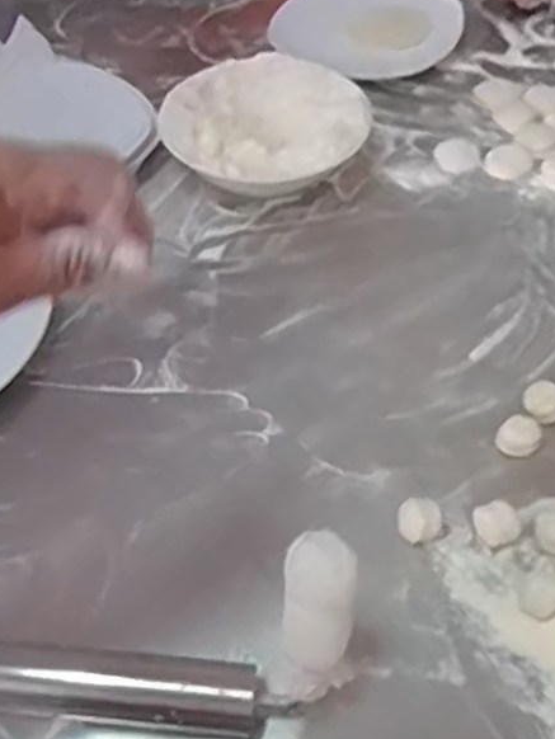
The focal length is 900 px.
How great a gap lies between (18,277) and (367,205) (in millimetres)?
511

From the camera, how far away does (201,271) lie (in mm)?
708

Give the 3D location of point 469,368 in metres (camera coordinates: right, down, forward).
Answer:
(0.135, 0.000, 0.656)

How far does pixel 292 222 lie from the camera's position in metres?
0.749

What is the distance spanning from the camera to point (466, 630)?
52.9 centimetres

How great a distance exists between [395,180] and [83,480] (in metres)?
0.381

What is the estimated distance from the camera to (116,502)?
0.567 meters

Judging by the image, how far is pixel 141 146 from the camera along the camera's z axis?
0.767 m

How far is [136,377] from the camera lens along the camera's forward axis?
63.7cm

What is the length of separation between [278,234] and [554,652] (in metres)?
0.380

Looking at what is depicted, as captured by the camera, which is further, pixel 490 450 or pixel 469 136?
pixel 469 136

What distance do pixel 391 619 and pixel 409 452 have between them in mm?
120

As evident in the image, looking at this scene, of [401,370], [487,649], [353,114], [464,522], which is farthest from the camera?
[353,114]

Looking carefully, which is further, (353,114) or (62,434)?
(353,114)

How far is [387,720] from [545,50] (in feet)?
2.240

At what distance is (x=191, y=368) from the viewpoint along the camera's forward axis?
64.9 centimetres

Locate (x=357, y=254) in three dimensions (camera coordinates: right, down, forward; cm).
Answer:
(6.2, -9.1, 72.9)

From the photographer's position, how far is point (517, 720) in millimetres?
497

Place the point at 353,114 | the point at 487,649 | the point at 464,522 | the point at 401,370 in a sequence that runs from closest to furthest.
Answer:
1. the point at 487,649
2. the point at 464,522
3. the point at 401,370
4. the point at 353,114

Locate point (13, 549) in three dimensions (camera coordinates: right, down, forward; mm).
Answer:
(-165, 112, 547)

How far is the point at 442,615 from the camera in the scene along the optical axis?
53.4 centimetres

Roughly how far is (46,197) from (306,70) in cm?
53.5

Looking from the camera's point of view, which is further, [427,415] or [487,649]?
[427,415]
